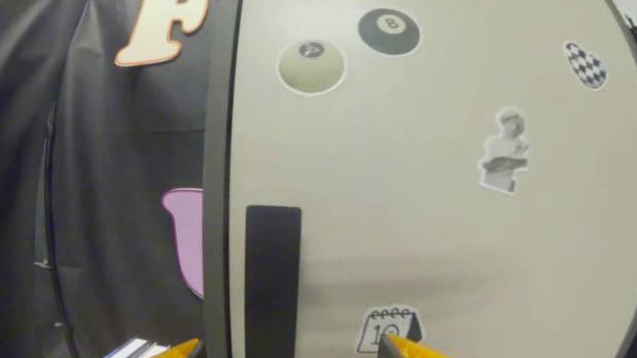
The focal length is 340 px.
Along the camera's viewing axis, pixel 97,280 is 24.3 inches out.
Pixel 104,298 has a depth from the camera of 24.2 inches.
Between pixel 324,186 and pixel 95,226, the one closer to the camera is pixel 324,186.
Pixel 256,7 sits 6.9 inches from the camera.
